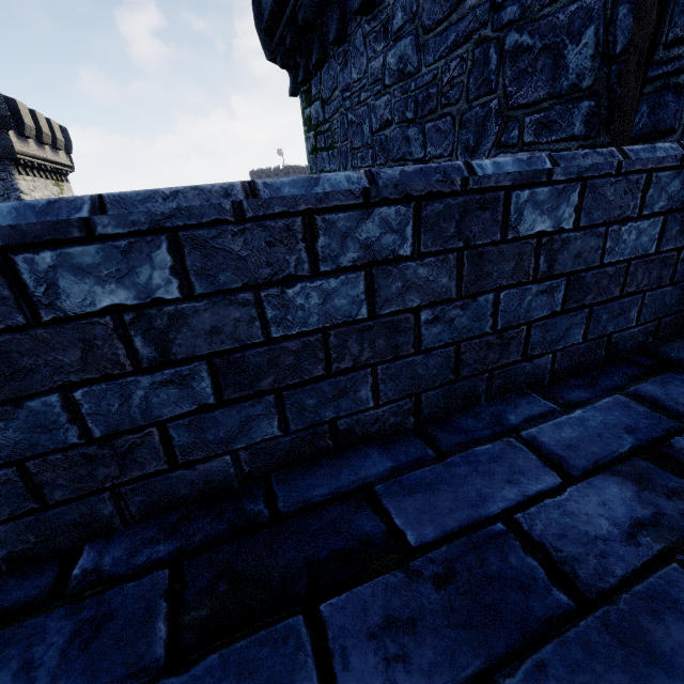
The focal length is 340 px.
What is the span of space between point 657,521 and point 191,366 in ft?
4.83

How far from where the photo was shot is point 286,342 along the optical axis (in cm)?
114

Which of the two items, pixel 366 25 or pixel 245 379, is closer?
pixel 245 379

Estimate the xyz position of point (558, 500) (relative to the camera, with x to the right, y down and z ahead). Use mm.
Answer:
(696, 510, 1100)

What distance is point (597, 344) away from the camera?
1743mm

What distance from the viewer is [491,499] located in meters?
1.13

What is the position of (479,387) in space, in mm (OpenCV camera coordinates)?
(619, 205, 1542)

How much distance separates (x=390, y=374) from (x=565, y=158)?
3.49 ft

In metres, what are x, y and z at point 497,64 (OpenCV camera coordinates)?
(1.34, -2.40, 2.96)

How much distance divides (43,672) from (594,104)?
374 centimetres

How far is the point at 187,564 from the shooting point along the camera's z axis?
1032mm

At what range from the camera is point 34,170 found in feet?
71.3

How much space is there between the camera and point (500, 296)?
1398 millimetres

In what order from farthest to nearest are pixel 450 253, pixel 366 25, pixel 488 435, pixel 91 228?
1. pixel 366 25
2. pixel 488 435
3. pixel 450 253
4. pixel 91 228

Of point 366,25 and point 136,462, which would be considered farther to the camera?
point 366,25

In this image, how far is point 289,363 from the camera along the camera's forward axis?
117 cm

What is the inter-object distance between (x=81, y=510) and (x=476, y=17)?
444 centimetres

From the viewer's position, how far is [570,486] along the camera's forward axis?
1144 mm

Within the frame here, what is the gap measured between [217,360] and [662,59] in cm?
271

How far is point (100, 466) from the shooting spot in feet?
3.48

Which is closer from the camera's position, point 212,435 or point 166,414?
point 166,414

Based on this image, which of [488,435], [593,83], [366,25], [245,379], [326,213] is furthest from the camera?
[366,25]

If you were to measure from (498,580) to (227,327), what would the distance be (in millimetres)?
1024
